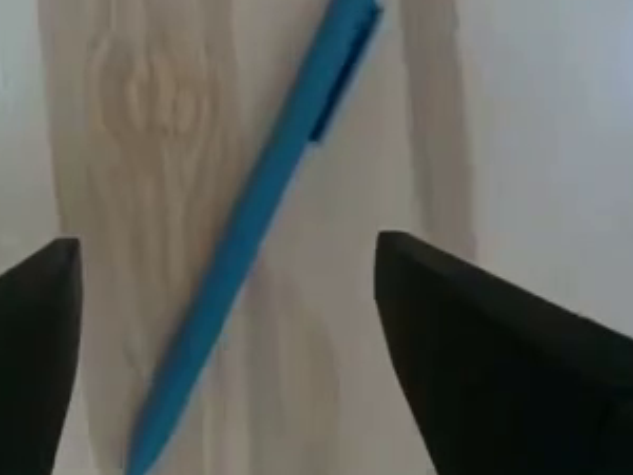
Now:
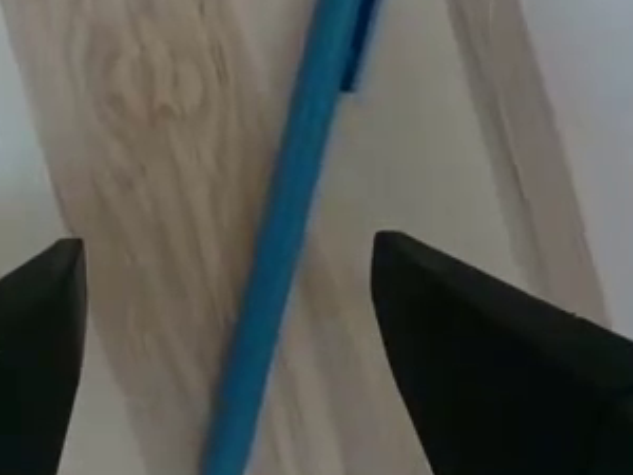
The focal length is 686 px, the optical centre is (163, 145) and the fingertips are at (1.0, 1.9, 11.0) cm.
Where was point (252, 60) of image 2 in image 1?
[240, 99]
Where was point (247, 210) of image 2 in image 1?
[214, 222]
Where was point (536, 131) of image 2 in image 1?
[457, 191]
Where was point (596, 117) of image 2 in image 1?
[507, 190]
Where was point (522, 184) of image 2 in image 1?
[435, 230]
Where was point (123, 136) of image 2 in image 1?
[122, 141]
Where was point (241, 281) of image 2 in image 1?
[198, 279]
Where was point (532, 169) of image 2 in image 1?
[448, 224]
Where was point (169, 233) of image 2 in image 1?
[145, 229]
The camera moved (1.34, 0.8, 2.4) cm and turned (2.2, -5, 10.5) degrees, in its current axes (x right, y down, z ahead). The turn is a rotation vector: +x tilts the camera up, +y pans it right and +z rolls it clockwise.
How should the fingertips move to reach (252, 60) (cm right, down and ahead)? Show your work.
Same point in image 1: (240, 99)
Lens distortion: small
Corrected for the turn = (240, 99) rotated by (-2.2, 5, -10.5) degrees = (293, 106)
Shift in y = 106 − 60 = 46 px
Pixels from centre = 106 − 145 = -39 px
Depth = (focal length × move down − pixels from centre × move ahead) ÷ shift = (686 × 0.8 − (-39) × 2.4) ÷ 46 = (548.8 − (-93.6)) ÷ 46 = 642.4 ÷ 46 = 14.0 cm
Right of the camera = (x − centre x) × depth ÷ focal length = (252 − 163) × 14.0 ÷ 686 = 1.8 cm
Down from the camera = (y − centre y) × depth ÷ focal length = (60 − 145) × 14.0 ÷ 686 = -1.7 cm
From the fingertips = (right, down, depth) − fingertips = (1.8, -1.7, 14.0) − (1.0, 1.9, 11.0) = (0.8, -3.6, 3.0) cm
Between the fingers? no
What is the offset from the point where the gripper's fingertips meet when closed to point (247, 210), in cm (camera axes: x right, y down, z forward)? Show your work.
Same point in image 1: (214, 222)
Lens distortion: small
Corrected for the turn = (214, 222) rotated by (-2.2, 5, -10.5) degrees = (291, 233)
Shift in x = 291 − 247 = 44 px
Pixels from centre = 291 − 163 = 128 px
Depth = (focal length × move right − pixels from centre × move ahead) ÷ shift = (686 × 1.34 − 128 × 2.4) ÷ 44 = (919.24 − 307.2) ÷ 44 = 612.04 ÷ 44 = 13.9 cm
Right of the camera = (x − centre x) × depth ÷ focal length = (247 − 163) × 13.9 ÷ 686 = 1.7 cm
Down from the camera = (y − centre y) × depth ÷ focal length = (210 − 145) × 13.9 ÷ 686 = 1.3 cm
From the fingertips = (right, down, depth) − fingertips = (1.7, 1.3, 13.9) − (1.0, 1.9, 11.0) = (0.7, -0.6, 2.9) cm
Between the fingers? no
